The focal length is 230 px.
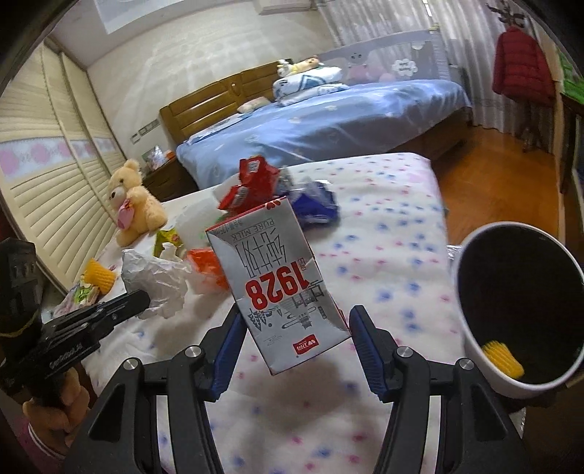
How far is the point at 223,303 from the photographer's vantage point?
0.694ft

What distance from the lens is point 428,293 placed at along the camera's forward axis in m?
0.147

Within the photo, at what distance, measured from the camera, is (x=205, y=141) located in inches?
50.21

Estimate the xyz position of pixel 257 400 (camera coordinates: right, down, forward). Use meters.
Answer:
(-0.026, 0.104, 0.131)

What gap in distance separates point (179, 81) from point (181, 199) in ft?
6.503

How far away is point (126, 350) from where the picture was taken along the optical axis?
0.663ft

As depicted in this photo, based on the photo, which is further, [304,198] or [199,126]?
[199,126]

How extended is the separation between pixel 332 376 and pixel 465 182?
4.017ft

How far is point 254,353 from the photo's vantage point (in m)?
0.161

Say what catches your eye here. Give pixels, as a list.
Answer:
- white trash bin [485, 361]

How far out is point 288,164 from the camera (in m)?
0.576

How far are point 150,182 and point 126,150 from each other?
0.498 meters

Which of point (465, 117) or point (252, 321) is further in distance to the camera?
point (465, 117)

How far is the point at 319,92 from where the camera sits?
1345mm

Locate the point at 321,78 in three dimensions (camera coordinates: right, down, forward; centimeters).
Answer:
(19.4, -128.0, 130.9)

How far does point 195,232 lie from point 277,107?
1.682 metres

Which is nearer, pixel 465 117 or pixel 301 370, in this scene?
pixel 301 370

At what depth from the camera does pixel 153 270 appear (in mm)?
155
